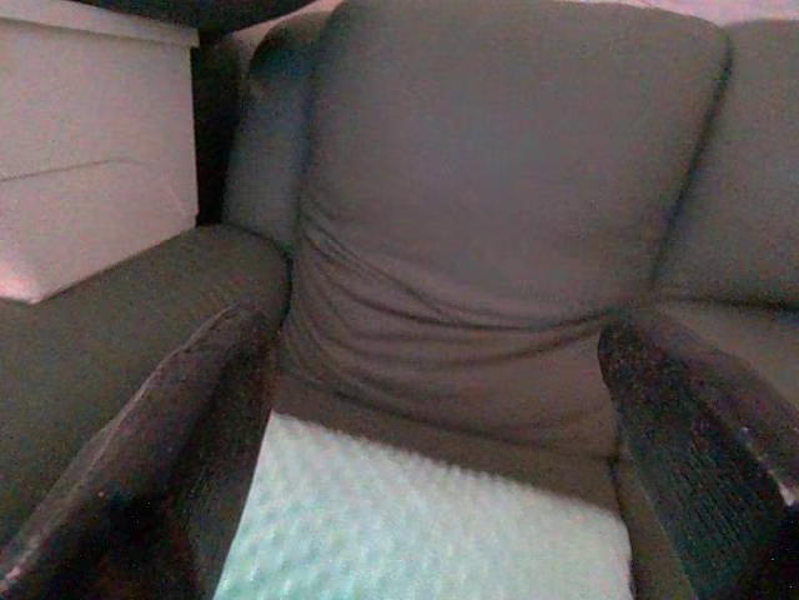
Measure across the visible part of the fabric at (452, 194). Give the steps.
Physical size: about 48.4 cm
Opposite edges: (309, 161), (659, 243)
Size in pixels = sqrt((659 - 309)^2 + (243 - 161)^2) = 359 px
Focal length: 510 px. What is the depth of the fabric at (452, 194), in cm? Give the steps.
Distance from the camera = focal length * physical size / size in pixels = 510 * 48.4 / 359 = 68.8 cm
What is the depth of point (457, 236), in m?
0.652
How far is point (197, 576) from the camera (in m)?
0.064
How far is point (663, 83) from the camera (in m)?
0.594
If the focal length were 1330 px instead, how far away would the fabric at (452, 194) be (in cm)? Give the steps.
Distance from the camera = focal length * physical size / size in pixels = 1330 * 48.4 / 359 = 179.3 cm
